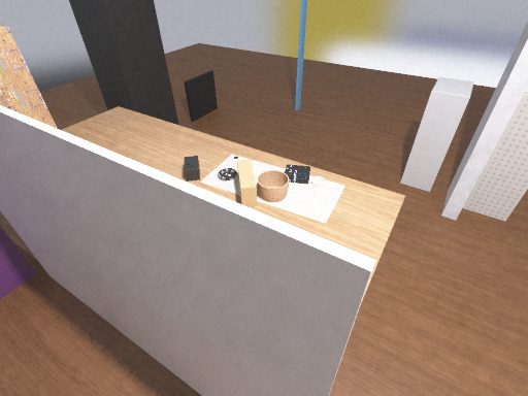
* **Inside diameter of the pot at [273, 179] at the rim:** 0.108 meters
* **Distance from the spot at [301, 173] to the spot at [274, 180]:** 0.110 meters
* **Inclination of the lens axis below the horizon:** 39°
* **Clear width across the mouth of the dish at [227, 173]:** 0.070 meters
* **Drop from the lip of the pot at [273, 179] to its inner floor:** 0.067 meters
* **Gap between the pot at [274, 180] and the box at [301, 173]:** 0.031 meters
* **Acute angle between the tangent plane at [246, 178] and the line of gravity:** 90°
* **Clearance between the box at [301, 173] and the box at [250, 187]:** 0.125 meters
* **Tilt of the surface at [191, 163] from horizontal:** 0°
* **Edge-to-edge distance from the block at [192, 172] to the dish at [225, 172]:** 0.073 meters
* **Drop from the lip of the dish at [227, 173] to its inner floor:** 0.012 meters
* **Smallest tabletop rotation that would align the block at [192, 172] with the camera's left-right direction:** 79°
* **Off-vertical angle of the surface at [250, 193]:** 1°
